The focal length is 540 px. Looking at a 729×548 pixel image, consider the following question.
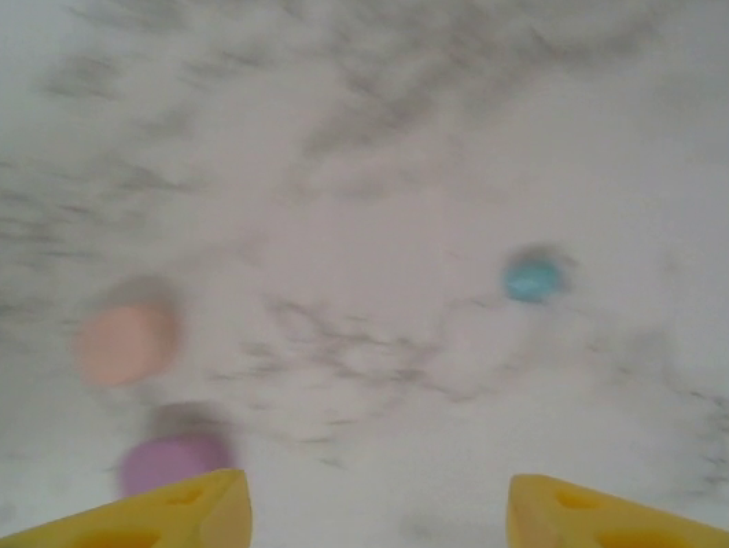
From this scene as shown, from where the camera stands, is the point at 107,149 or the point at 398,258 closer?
the point at 398,258

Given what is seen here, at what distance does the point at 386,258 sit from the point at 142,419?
6.80 inches

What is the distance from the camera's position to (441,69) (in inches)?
9.71

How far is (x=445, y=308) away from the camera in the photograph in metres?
0.243

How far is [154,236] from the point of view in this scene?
0.308 m

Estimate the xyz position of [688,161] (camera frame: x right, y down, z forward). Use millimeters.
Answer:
(126, -44, 207)

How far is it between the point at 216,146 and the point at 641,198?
0.688 feet

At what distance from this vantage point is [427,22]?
0.250 meters

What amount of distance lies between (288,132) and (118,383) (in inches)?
6.21

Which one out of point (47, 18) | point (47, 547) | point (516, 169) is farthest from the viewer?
point (47, 18)

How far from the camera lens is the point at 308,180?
0.272 m

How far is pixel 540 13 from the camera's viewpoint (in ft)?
0.756

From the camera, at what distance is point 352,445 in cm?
25.8

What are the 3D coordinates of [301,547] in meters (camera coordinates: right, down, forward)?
(-0.032, 0.137, 0.267)

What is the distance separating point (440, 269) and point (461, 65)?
9.2cm

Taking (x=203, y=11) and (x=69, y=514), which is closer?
(x=203, y=11)

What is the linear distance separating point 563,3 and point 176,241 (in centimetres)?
22.3

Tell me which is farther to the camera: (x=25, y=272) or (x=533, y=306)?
(x=25, y=272)

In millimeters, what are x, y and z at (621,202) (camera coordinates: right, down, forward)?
(103, -29, 216)

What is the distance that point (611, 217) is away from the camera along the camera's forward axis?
217mm

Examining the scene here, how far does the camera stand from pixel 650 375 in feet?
0.689

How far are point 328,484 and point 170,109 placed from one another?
219mm

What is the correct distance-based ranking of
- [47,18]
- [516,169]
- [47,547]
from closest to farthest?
[47,547]
[516,169]
[47,18]
